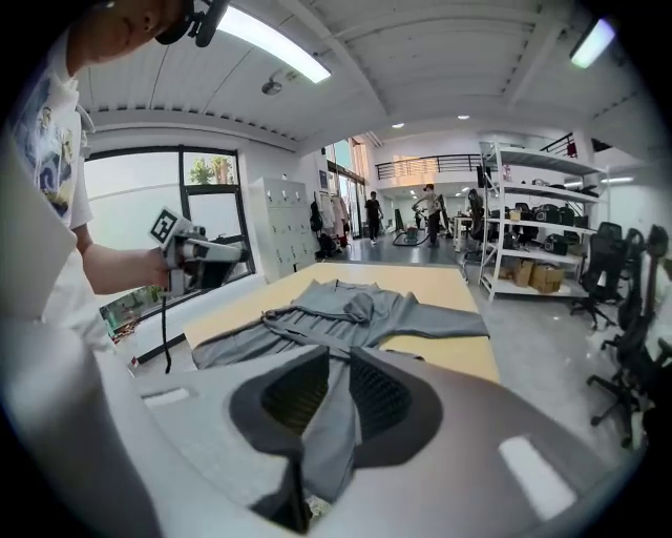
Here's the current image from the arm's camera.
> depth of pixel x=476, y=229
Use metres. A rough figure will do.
2.2 m.
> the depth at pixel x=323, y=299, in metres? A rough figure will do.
0.6 m.
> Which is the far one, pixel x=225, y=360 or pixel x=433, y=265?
Pixel x=433, y=265.
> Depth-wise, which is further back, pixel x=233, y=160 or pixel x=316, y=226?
Pixel x=316, y=226.
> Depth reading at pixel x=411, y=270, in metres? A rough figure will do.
0.9 m.
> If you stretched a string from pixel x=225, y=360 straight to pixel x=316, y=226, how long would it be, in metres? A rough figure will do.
3.2 m.
